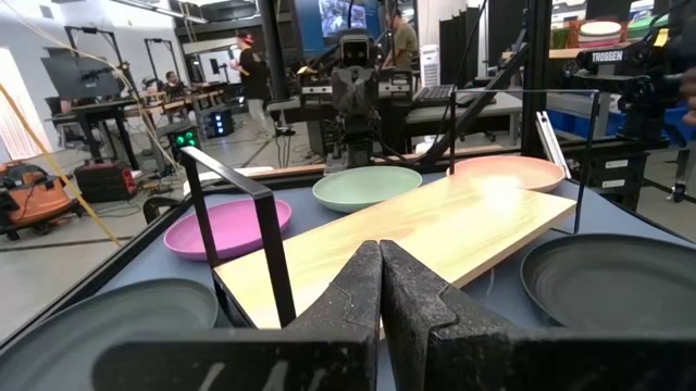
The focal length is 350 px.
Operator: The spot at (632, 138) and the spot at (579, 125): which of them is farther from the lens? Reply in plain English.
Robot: The spot at (579, 125) is farther.
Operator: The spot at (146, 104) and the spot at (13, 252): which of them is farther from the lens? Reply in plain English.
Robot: The spot at (146, 104) is farther.
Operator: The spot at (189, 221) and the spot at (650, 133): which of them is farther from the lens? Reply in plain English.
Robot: The spot at (650, 133) is farther.
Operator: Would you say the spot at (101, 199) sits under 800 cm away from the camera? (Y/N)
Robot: Y
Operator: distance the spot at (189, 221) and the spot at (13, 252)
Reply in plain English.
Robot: About 298 cm.
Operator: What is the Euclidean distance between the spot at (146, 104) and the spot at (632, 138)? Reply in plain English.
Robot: It comes to 426 cm.
